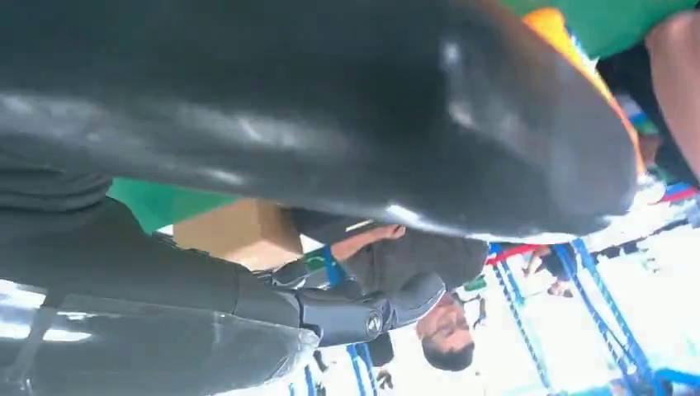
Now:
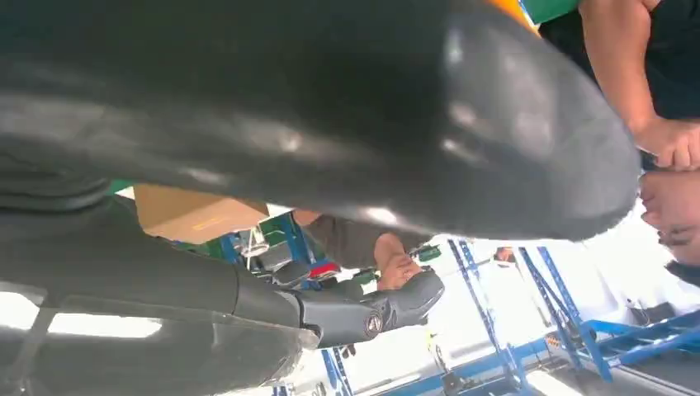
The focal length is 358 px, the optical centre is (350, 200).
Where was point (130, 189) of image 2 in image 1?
[168, 228]
